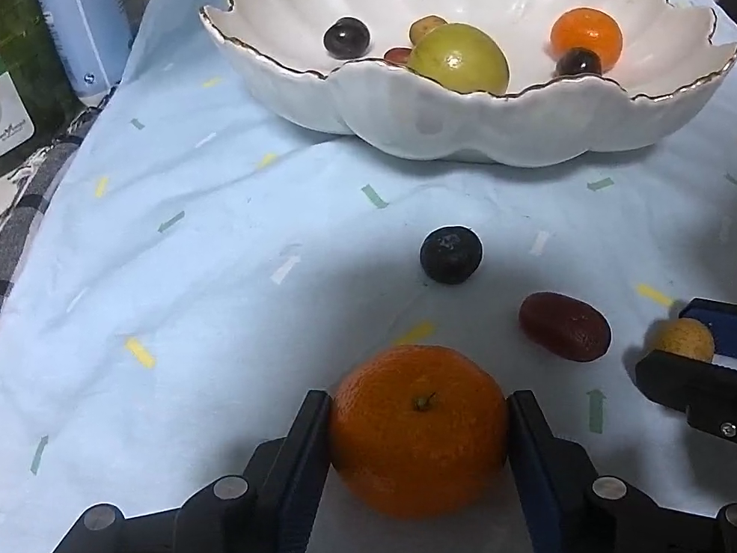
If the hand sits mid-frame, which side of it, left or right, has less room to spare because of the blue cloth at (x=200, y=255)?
left
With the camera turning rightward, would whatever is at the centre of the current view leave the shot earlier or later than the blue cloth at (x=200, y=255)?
later
